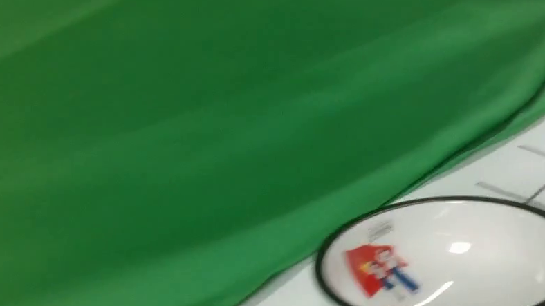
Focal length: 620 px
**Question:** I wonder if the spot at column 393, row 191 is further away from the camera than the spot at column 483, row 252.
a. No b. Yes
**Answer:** b

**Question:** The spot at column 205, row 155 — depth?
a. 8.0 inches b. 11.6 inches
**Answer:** b

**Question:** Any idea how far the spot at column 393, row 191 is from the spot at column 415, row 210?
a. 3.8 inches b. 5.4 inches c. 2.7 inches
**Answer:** c

